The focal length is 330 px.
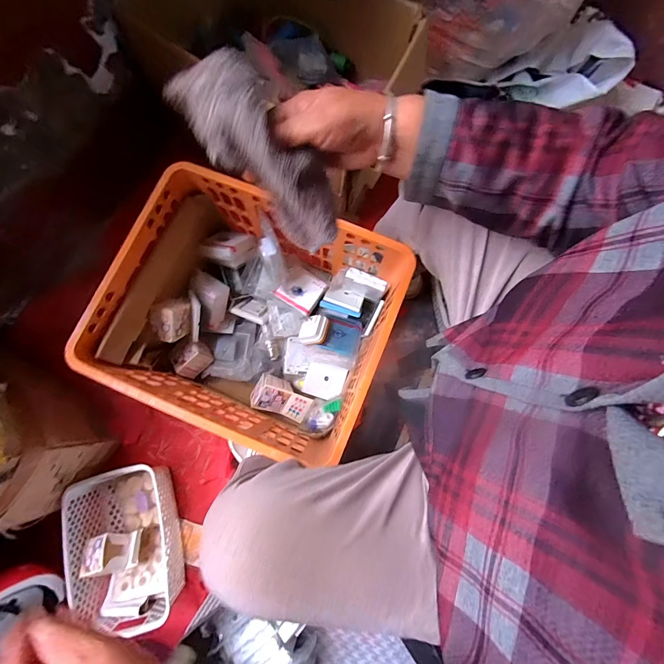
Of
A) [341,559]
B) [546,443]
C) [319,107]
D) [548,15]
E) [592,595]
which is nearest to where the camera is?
[592,595]

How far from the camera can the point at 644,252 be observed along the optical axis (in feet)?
0.676

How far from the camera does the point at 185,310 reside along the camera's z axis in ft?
2.237

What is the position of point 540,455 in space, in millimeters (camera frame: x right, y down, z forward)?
(125, 74, 198)

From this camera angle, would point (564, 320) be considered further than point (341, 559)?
No

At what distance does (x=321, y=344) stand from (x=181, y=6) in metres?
0.844

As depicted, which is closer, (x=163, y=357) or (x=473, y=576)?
(x=473, y=576)

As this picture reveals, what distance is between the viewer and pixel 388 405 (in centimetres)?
79.7

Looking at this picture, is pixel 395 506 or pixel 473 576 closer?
pixel 473 576

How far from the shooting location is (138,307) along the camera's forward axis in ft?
2.030

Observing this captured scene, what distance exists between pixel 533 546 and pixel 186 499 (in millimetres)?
774

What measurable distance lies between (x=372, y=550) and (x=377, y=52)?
112.0 cm

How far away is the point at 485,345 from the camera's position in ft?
0.943

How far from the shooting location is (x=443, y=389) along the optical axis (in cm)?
29.7

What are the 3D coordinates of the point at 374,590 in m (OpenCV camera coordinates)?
(0.040, 0.245, 0.312)

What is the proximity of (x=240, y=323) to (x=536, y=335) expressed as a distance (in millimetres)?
666

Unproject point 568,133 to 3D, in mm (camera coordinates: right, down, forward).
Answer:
(193, -162, 269)

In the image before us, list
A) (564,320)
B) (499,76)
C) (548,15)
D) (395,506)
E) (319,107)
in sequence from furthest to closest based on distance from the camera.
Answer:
(499,76), (548,15), (395,506), (319,107), (564,320)

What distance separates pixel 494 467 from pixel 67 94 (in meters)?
0.959

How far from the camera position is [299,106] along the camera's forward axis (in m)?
0.284

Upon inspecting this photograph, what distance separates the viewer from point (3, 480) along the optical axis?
1.685 ft

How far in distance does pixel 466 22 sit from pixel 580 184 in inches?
25.50

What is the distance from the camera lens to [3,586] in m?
0.597
